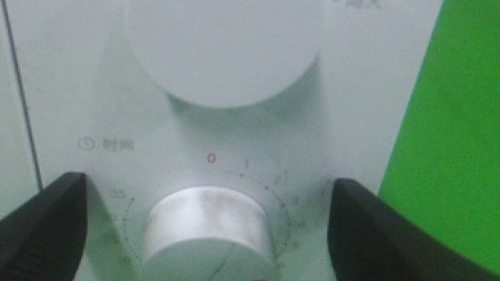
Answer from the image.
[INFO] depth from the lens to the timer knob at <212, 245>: 4 inches
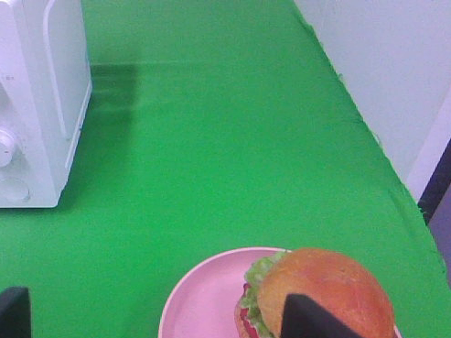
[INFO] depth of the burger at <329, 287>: 13 inches
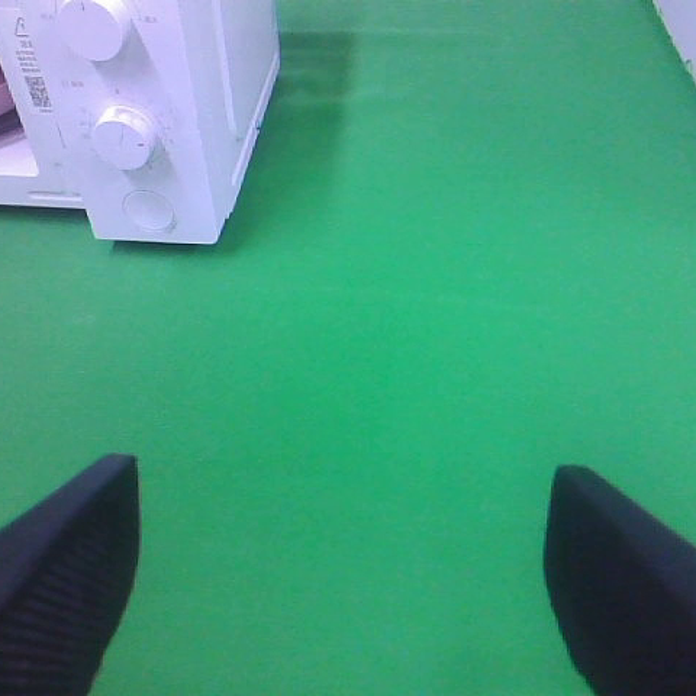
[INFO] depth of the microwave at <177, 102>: 18 inches
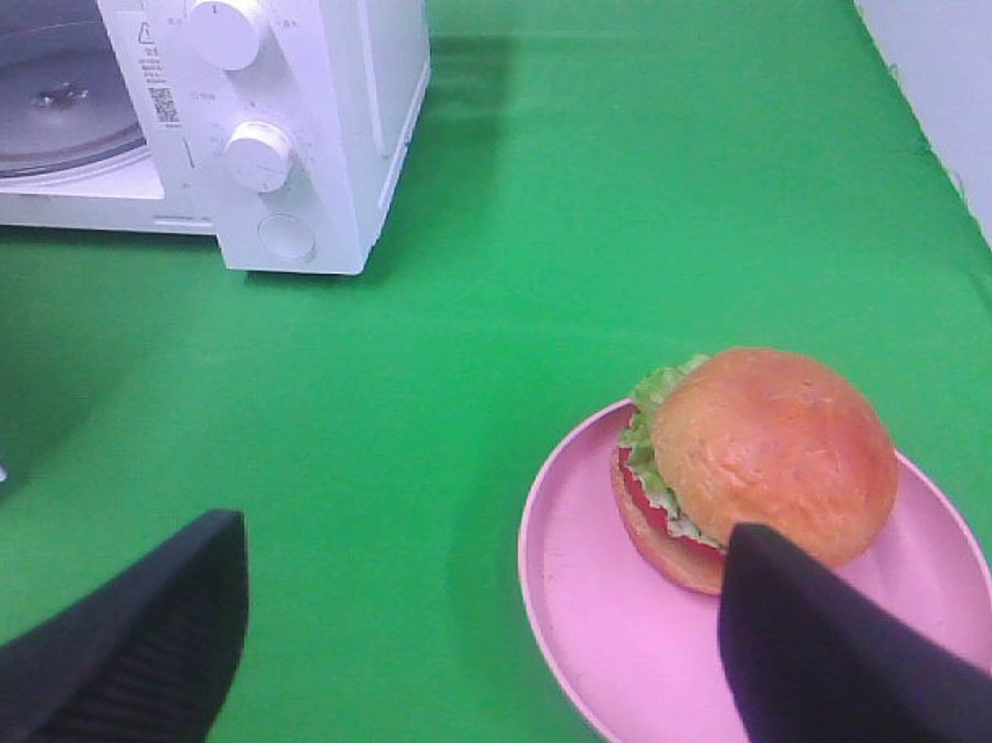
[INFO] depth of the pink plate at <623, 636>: 14 inches
